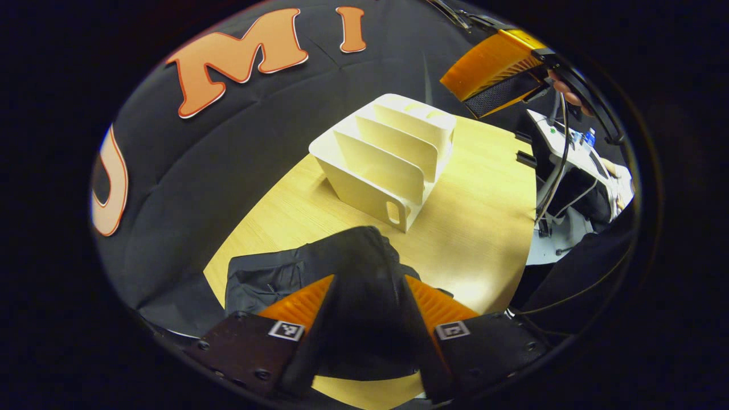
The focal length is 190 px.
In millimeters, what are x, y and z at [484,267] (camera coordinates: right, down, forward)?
(269, 148, 319)

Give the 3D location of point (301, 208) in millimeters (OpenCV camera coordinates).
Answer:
(-181, -2, 507)

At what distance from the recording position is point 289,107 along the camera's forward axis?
0.44m

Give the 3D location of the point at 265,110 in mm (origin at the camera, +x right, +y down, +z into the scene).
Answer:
(-272, -310, 377)

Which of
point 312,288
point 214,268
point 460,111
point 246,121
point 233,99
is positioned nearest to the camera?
point 312,288

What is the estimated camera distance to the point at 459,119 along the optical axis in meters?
0.61

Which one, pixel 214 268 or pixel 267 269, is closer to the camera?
pixel 267 269

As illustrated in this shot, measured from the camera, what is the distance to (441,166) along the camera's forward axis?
1.499ft

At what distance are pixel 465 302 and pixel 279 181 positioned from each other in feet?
2.25

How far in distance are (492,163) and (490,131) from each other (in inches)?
9.16

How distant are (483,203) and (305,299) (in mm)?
474

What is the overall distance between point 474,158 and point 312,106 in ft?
1.87

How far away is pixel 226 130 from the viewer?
32.1 centimetres

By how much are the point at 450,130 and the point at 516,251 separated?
393 mm

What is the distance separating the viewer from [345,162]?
47.8 centimetres

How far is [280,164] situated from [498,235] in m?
0.70

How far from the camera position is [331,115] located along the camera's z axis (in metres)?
0.61

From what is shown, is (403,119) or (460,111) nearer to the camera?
(403,119)

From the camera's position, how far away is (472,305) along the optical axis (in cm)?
28.0

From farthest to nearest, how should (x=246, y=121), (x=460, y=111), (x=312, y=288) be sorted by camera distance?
(x=460, y=111) → (x=246, y=121) → (x=312, y=288)

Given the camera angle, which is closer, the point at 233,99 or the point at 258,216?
the point at 233,99

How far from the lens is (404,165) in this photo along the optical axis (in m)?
0.35

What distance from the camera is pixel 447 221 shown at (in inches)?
15.79
